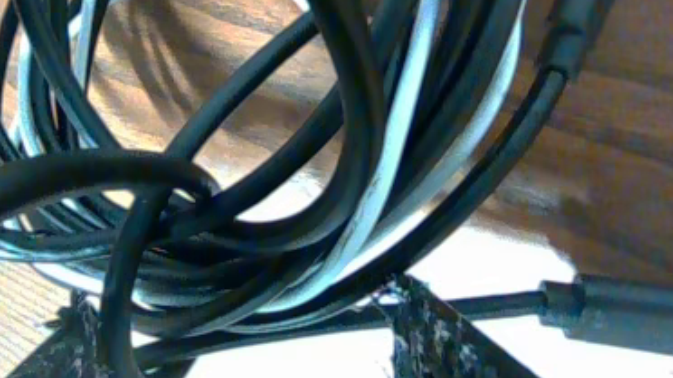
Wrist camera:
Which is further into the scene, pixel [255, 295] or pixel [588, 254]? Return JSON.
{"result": "pixel [588, 254]"}
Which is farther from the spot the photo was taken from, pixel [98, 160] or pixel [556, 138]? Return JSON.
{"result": "pixel [556, 138]"}
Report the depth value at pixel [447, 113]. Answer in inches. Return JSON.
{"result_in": 4}
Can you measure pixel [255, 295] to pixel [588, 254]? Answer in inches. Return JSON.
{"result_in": 3}
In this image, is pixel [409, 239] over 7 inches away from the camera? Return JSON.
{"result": false}
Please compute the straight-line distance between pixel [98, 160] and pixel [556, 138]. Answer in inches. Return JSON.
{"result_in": 4}
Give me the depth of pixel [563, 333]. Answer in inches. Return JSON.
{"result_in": 5}
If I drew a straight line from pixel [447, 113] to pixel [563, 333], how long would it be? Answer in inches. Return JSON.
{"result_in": 2}
